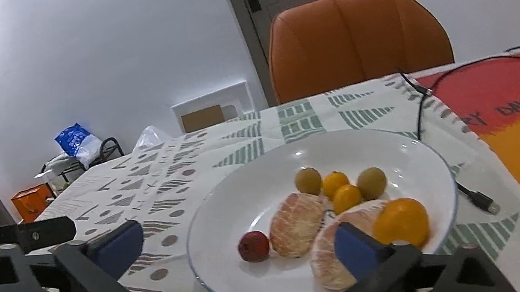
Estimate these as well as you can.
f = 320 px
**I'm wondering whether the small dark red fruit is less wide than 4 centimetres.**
yes

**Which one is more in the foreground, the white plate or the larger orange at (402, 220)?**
the larger orange

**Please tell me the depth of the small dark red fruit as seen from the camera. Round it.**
23 centimetres

